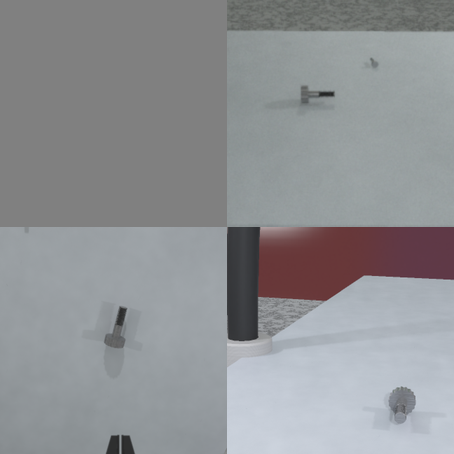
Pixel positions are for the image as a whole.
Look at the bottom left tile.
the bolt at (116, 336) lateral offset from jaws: 0.6 cm to the left
